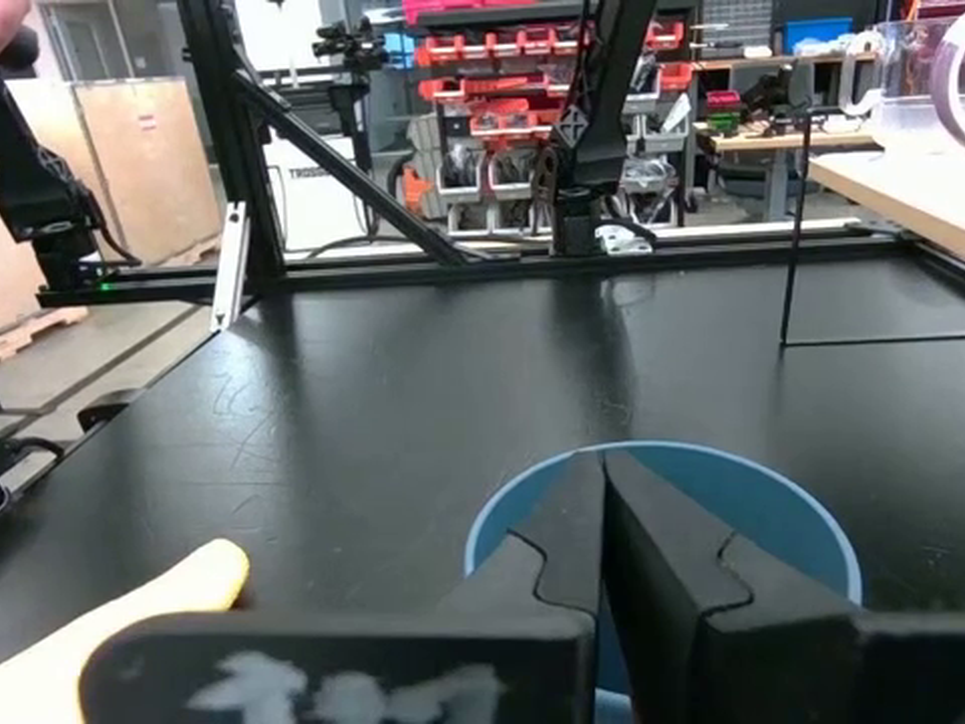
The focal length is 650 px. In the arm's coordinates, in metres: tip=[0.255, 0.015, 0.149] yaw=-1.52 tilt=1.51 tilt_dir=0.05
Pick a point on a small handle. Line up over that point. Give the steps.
Small handle: at (947, 57)
Spot straight below the gripper: below the picture
Offset right in the picture: about 0.167 m
Offset up in the picture: about 0.205 m
Picture right, in the arm's axes = (cos(yaw), sin(yaw)) = (cos(-1.52), sin(-1.52)) = (0.051, -0.999)
Picture up, in the arm's axes = (-sin(yaw), cos(yaw)) = (0.999, 0.051)
Move = offset right * picture right + offset up * picture up = 0.167 * (0.051, -0.999) + 0.205 * (0.999, 0.051) = (0.213, -0.156) m
New position = tip + move = (0.255, 0.015) + (0.213, -0.156) = (0.468, -0.141) m
Length of the move = sqrt(0.213^2 + (-0.156)^2) = 0.264 m
Lined up already (within 0.02 m)? 0.264 >= 0.02, so no
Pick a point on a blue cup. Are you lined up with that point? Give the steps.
Blue cup: at (756, 501)
Spot straight below the gripper: below the picture
Offset right in the picture: about 0.043 m
Offset up in the picture: about 0.047 m
Picture right, in the arm's axes = (cos(yaw), sin(yaw)) = (cos(-1.52), sin(-1.52)) = (0.051, -0.999)
Picture up, in the arm's axes = (-sin(yaw), cos(yaw)) = (0.999, 0.051)
Move = offset right * picture right + offset up * picture up = 0.043 * (0.051, -0.999) + 0.047 * (0.999, 0.051) = (0.049, -0.041) m
New position = tip + move = (0.255, 0.015) + (0.049, -0.041) = (0.304, -0.026) m
Length of the move = sqrt(0.049^2 + (-0.041)^2) = 0.064 m
Lined up (within 0.02 m)? 0.064 >= 0.02, so no
